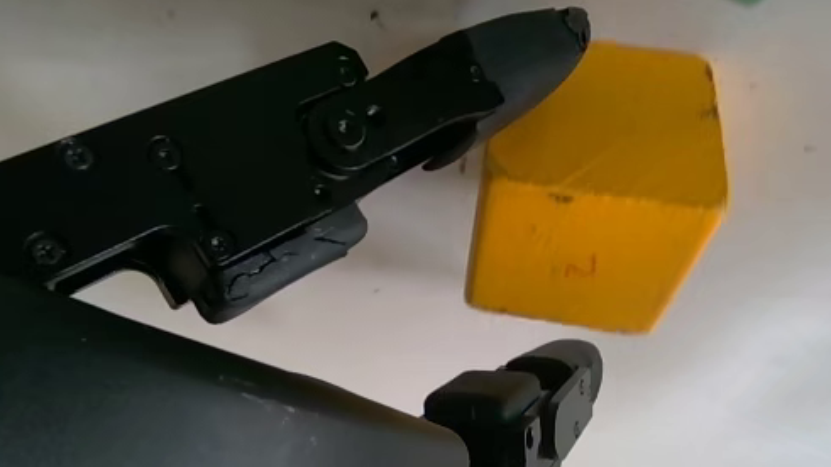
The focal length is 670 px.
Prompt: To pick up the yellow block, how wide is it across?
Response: 0.047 m.

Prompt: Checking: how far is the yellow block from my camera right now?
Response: 0.130 m.

